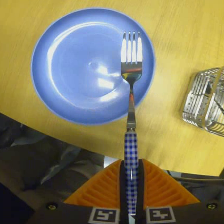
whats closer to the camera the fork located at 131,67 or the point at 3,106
the fork located at 131,67

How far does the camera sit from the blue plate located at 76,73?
28.0 centimeters

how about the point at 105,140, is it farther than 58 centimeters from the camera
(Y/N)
N

